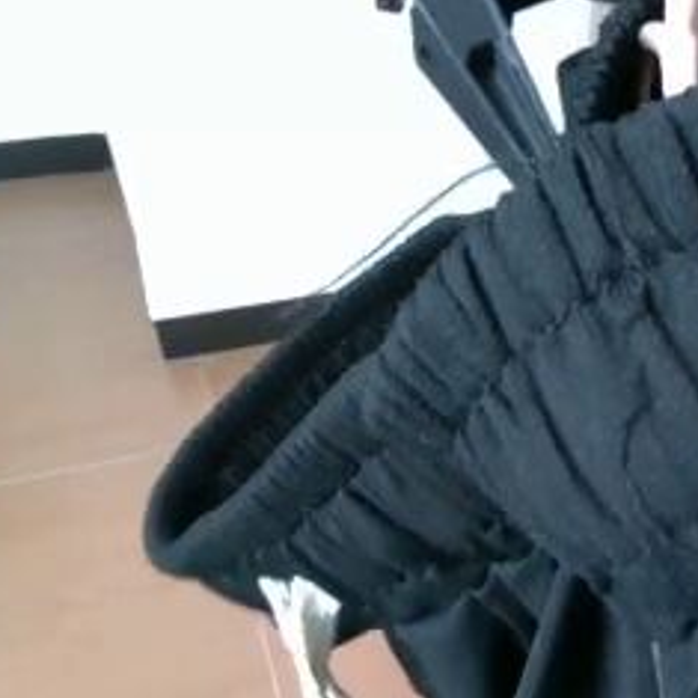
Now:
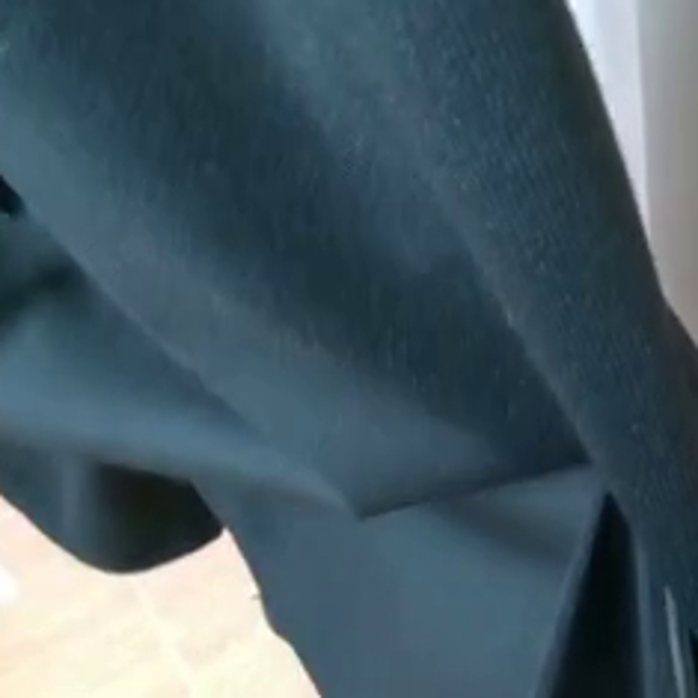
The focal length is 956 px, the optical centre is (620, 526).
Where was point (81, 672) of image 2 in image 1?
[176, 628]
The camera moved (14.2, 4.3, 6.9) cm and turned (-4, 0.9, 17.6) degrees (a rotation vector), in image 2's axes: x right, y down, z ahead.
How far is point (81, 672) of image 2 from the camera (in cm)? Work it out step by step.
Match in image 1: (176, 628)
Lens distortion: small
With the camera's turn undone = (176, 628) rotated by (4, -0.9, -17.6) degrees = (204, 694)
Shift in x = 204 − 81 = 123 px
Pixels from centre = 204 − 620 = -416 px
Depth = (focal length × move right − pixels from centre × move ahead) / shift = (956 × 14.2 − (-416) × 6.9) / 123 = (13575.2 − (-2870.4)) / 123 = 16445.6 / 123 = 133.7 cm
